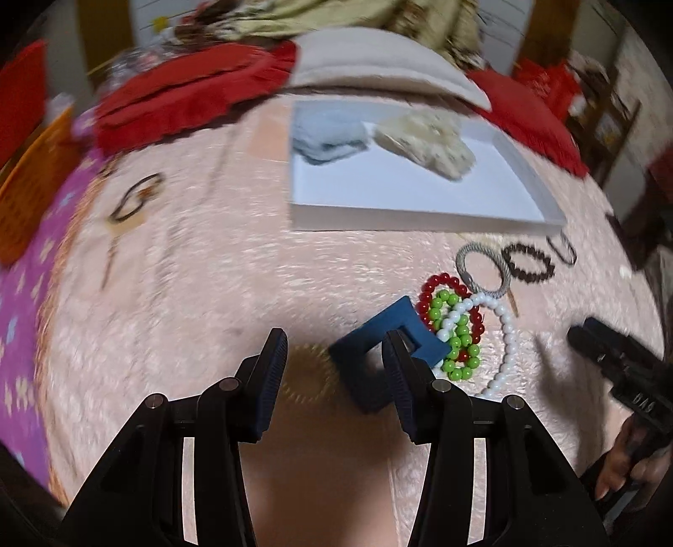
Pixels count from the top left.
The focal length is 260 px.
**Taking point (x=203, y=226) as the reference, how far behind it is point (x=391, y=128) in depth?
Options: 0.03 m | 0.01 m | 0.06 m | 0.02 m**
0.06 m

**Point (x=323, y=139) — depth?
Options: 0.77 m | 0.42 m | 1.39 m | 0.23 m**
0.23 m

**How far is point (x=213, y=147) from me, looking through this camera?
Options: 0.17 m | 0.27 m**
0.27 m

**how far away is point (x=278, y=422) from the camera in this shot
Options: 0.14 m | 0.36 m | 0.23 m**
0.14 m

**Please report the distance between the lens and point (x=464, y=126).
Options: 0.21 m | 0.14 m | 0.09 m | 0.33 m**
0.33 m

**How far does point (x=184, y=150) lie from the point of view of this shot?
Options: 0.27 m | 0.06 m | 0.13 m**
0.27 m

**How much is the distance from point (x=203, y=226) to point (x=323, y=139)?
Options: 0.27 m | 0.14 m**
0.14 m

